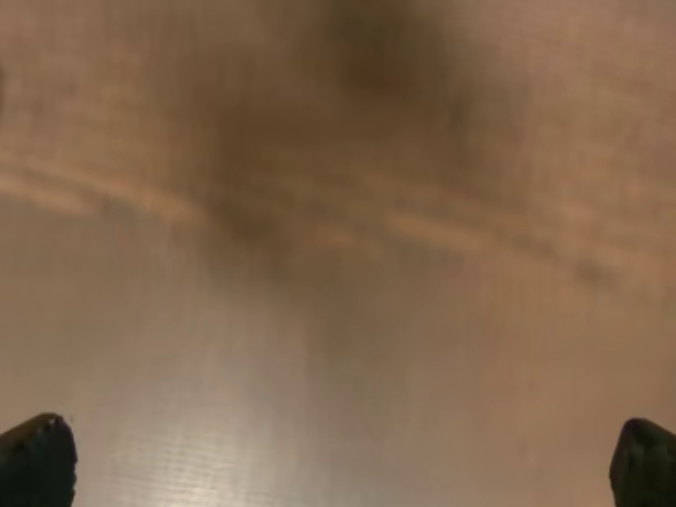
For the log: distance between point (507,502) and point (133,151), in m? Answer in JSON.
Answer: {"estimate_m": 0.231}
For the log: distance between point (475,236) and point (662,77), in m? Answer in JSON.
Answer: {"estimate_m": 0.128}
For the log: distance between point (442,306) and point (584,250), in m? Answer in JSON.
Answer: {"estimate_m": 0.074}
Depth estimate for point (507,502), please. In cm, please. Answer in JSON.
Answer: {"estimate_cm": 25.7}
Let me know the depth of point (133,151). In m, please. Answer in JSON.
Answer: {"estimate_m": 0.254}
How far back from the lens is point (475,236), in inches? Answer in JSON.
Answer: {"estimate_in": 10.4}
